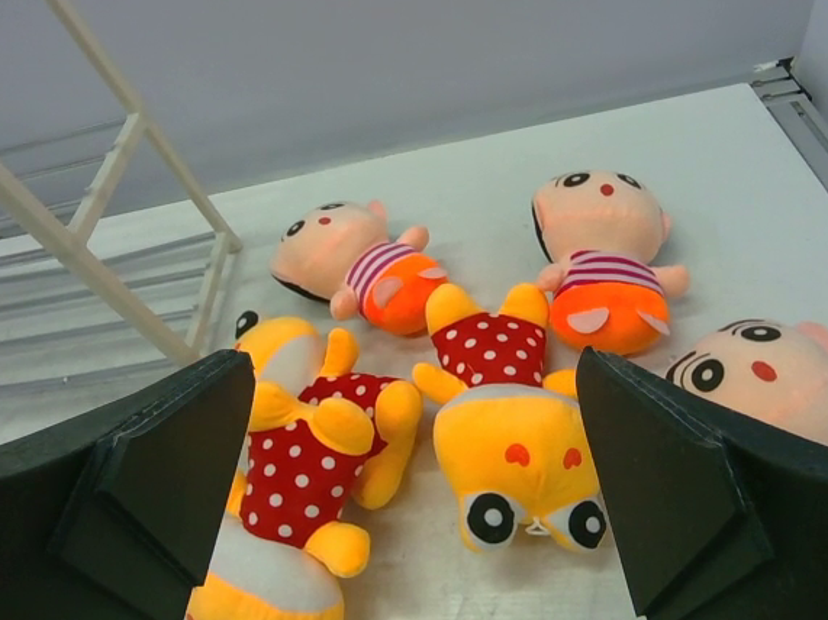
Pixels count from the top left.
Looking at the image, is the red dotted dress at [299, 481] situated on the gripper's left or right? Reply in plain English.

Left, as far as I can tell.

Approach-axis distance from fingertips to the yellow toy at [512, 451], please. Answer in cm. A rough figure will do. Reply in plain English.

Still 6 cm.

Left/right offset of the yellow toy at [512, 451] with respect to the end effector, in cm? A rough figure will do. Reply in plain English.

Probably 6 cm to the right.

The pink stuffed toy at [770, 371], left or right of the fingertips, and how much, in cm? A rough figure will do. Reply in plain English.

Something like 21 cm to the right.

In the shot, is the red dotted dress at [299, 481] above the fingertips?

No.

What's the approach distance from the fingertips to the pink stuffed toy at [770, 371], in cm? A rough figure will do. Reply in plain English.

Around 9 cm forward.

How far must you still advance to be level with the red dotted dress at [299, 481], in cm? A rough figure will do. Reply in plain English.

Close to 6 cm.

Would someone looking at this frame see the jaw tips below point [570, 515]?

No.

